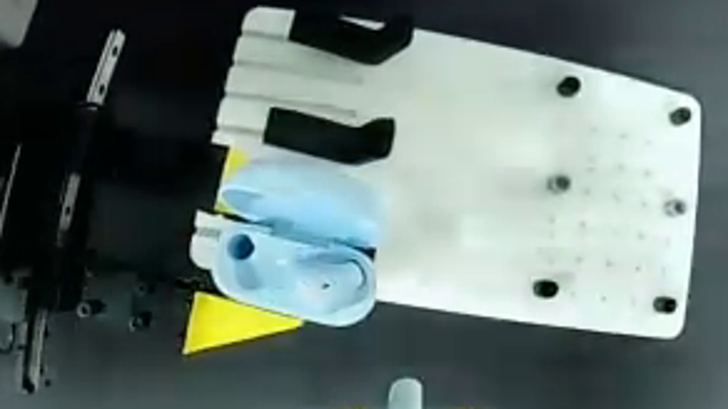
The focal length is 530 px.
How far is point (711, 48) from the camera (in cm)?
32.8
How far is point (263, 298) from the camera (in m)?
0.15
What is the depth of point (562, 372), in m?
0.30
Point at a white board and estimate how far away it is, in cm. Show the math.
Position in the image: (482, 228)
Opposite edges: (437, 307), (479, 43)
Size in pixels = sqrt((479 - 437)^2 + (307 - 43)^2) = 267 px
Actual size: about 15.6 cm
Depth = focal length * actual size / size in pixels = 530 * 15.6 / 267 = 31.0 cm
